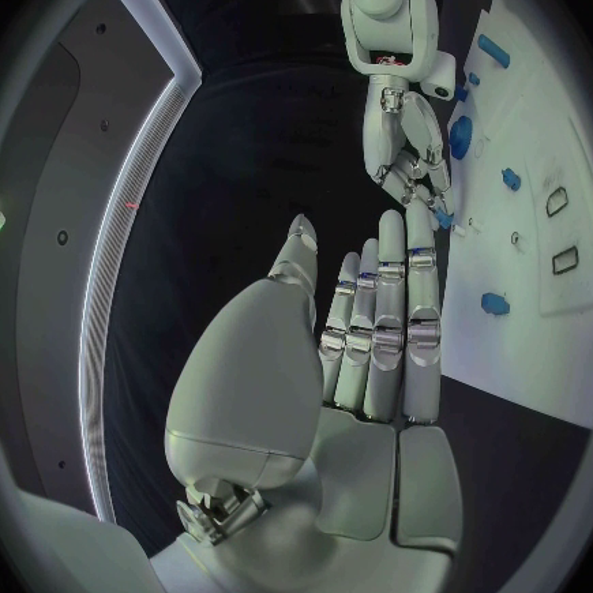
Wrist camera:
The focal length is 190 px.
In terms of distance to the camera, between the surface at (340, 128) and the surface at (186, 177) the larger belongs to the surface at (186, 177).
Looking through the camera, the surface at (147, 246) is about 788 mm away.
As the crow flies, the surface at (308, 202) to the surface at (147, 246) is 855 mm.
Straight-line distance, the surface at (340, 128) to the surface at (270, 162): 291 mm.
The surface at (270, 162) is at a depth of 648 mm.
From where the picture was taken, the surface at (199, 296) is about 639 mm away.
